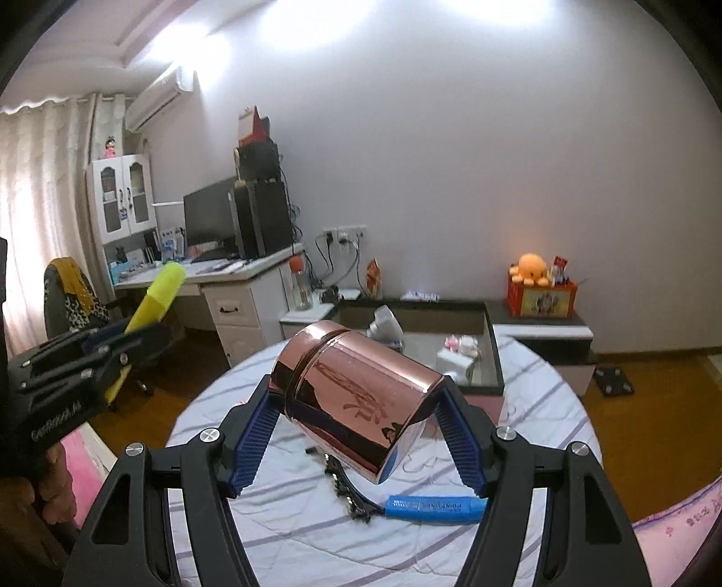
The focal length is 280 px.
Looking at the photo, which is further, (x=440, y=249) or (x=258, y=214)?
(x=440, y=249)

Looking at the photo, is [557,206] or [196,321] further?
[196,321]

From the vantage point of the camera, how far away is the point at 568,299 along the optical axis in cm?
98.2

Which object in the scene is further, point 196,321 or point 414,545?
point 196,321

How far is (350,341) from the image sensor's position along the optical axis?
0.319ft

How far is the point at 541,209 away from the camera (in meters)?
1.054

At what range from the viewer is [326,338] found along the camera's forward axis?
0.322 ft

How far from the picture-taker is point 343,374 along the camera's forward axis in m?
0.087

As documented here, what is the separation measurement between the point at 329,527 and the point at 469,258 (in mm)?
1308

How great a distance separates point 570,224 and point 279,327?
1.539 meters

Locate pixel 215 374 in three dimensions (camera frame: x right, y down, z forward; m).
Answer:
(-0.923, 0.431, 1.649)

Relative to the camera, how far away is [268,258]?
1.230 metres

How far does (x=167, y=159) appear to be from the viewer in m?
1.570

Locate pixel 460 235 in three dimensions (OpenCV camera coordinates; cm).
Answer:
(50.8, -35.4, 124.4)

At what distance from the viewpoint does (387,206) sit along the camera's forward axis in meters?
1.294

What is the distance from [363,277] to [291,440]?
123.6cm

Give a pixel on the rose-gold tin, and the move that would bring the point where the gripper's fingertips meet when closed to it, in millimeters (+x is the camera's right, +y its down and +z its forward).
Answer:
(354, 398), offset (-1, -10, -47)

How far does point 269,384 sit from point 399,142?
1349mm
